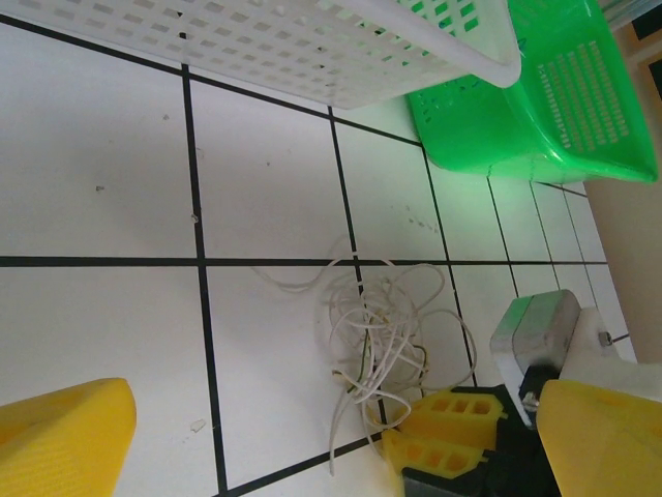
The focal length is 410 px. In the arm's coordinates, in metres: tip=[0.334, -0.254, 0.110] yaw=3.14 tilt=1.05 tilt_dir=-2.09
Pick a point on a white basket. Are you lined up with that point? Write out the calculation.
White basket: pixel (345, 54)
Going straight down, the gripper lands at: (172, 406)
Error right in the image ≈ 0.032 m
Error up in the image ≈ 0.153 m
Image right, in the arm's axes = (cos(yaw), sin(yaw)) = (cos(3.14), sin(3.14)) = (-1.000, 0.002)
Image up, in the arm's axes = (-sin(yaw), cos(yaw)) = (-0.002, -1.000)
Move = error right × image right + error up × image up = 0.032 × (-1.000, 0.002) + 0.153 × (-0.002, -1.000) = (-0.032, -0.153) m
New position = tip + move = (0.334, -0.254) + (-0.032, -0.153) = (0.302, -0.407) m
Length of the move = √((-0.032)² + (-0.153)²) = 0.156 m
Lined up (within 0.02 m)? 0.156 ≥ 0.02, so no
